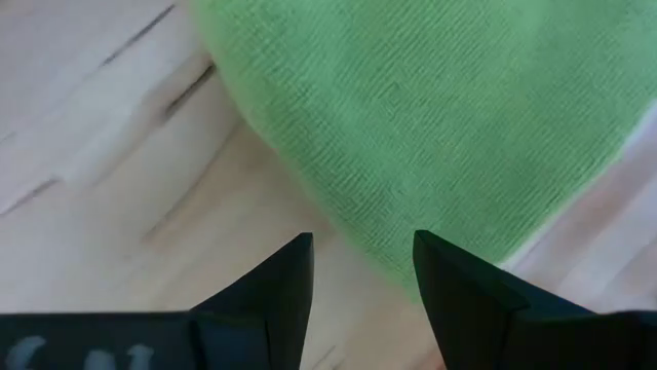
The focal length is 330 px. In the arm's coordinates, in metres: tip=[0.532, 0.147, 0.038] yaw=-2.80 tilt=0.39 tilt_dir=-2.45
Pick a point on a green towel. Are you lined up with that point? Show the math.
Green towel: pixel (446, 109)
Spot straight below the gripper: (327, 217)
Gap right in the image ~ 0.047 m
Gap up in the image ~ 0.045 m
Image right, in the arm's axes = (cos(yaw), sin(yaw)) = (cos(-2.80), sin(-2.80)) = (-0.942, -0.335)
Image up, in the arm's axes = (-sin(yaw), cos(yaw)) = (0.335, -0.942)
Move = gap right * image right + gap up * image up = 0.047 * (-0.942, -0.335) + 0.045 * (0.335, -0.942) = (-0.029, -0.058) m
Goal = tip + move = (0.532, 0.147) + (-0.029, -0.058) = (0.503, 0.089) m
Length of the move = sqrt((-0.029)**2 + (-0.058)**2) = 0.065 m
Lined up (within 0.02 m)? 0.065 >= 0.02, so no
